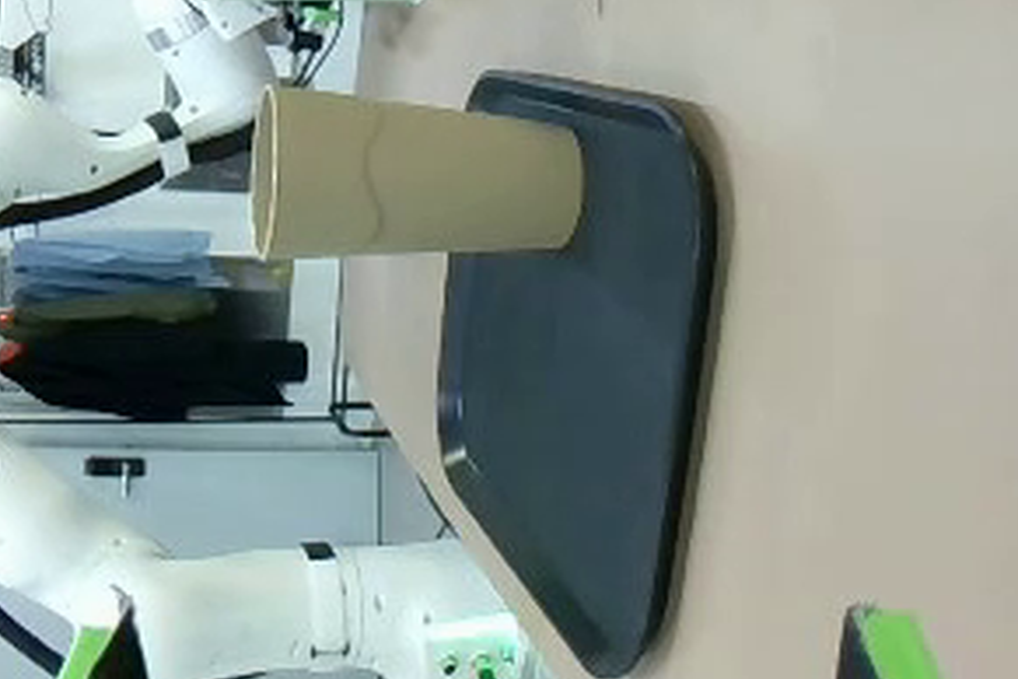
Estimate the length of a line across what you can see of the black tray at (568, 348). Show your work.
Actual size ≈ 26.3 cm
Edge pixels: (542, 610), (601, 89)
Apparent size = √((601 − 542)² + (610 − 89)²) = 524 px
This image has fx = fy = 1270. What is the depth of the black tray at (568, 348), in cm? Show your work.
Depth = focal length × actual size / apparent size = 1270 × 26.3 / 524 = 63.7 cm
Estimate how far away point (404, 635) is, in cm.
106.9
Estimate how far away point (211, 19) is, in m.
1.115
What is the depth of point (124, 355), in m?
4.279
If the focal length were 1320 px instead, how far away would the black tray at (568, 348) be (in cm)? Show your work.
Depth = focal length × actual size / apparent size = 1320 × 26.3 / 524 = 66.3 cm
